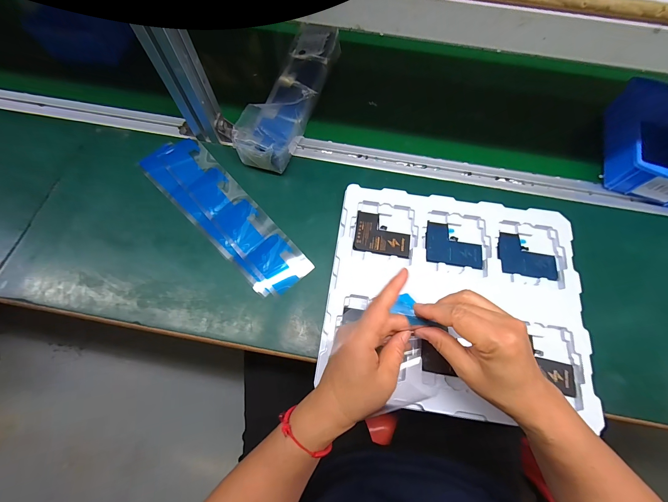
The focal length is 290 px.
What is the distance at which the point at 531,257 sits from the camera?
15.48 inches

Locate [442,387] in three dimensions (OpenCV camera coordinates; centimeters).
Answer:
(12.5, 15.6, 32.7)

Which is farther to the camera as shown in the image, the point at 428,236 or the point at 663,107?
the point at 663,107

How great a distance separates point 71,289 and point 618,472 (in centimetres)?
62.1

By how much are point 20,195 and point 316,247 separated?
44.9 cm

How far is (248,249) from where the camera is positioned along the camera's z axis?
1.312ft

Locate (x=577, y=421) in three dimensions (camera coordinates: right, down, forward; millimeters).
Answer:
(219, 153, 257)

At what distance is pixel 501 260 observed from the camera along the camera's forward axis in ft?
1.27

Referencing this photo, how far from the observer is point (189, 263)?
15.40 inches

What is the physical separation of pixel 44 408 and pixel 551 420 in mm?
1350

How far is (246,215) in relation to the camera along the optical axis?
42.0cm

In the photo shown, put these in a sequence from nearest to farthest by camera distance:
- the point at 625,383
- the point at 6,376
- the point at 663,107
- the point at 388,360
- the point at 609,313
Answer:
the point at 388,360 < the point at 625,383 < the point at 609,313 < the point at 663,107 < the point at 6,376

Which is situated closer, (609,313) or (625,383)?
(625,383)

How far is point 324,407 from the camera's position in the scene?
0.25 meters

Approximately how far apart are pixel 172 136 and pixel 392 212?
37.6cm

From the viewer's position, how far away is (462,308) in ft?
0.86

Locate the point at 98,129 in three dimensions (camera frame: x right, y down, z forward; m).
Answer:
(-0.389, -0.201, 0.472)

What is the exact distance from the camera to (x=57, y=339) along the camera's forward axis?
102.6cm

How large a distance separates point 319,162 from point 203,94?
0.19 metres

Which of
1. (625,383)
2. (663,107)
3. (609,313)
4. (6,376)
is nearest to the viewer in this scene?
(625,383)

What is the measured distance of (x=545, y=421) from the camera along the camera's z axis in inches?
9.53

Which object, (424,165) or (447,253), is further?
(424,165)

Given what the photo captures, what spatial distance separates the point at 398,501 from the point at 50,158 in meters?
0.66
